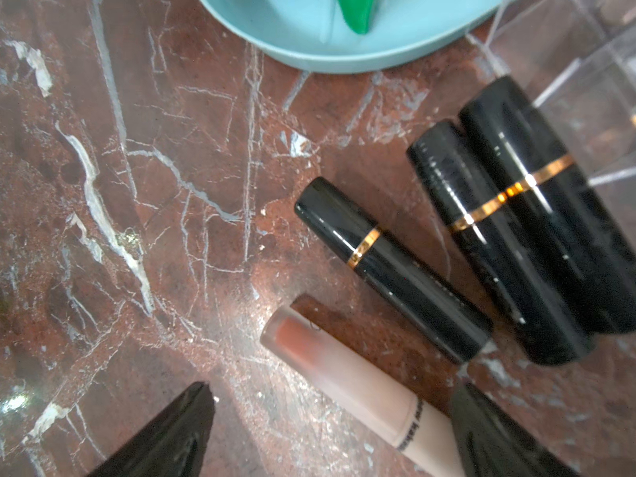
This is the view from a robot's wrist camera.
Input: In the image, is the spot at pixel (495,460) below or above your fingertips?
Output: below
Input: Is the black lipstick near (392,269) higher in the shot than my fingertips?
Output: yes
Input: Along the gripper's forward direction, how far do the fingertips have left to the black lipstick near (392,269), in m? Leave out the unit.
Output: 0.017
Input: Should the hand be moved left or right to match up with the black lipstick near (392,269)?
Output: right
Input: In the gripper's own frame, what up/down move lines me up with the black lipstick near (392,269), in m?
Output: 0.038 up
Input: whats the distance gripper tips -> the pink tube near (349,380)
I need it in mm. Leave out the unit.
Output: 8
